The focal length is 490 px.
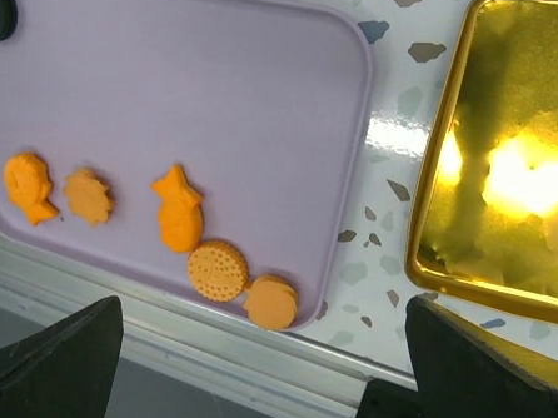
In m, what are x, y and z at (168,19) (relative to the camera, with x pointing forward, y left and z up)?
(0.315, 0.069, 0.118)

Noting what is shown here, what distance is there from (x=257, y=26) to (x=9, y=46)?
0.634ft

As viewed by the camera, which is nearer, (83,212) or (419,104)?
(419,104)

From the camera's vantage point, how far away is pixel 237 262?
0.352 m

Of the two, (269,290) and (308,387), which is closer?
(269,290)

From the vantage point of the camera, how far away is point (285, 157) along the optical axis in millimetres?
321

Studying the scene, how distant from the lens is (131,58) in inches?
13.09

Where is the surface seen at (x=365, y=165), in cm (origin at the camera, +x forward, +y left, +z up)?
(31.0, -5.4, 2.6)

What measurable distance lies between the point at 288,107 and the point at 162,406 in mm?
308

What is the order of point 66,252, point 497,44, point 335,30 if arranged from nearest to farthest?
point 497,44 < point 335,30 < point 66,252

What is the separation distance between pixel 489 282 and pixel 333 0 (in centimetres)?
19.2

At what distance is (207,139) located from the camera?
0.335 m

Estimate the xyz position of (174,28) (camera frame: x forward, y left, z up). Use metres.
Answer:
(0.315, 0.066, 0.113)

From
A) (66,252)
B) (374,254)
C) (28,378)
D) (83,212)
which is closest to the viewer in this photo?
(28,378)

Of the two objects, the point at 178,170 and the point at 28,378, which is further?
the point at 178,170

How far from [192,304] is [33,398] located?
0.311m

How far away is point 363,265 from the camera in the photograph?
33.5 centimetres

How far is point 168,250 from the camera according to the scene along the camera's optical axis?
380 millimetres

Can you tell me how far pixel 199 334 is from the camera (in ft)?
1.326

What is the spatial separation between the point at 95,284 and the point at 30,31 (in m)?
0.205

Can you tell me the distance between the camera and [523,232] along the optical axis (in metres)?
0.291

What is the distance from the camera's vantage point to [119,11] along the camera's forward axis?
323mm

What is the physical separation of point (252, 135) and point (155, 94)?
0.073 m
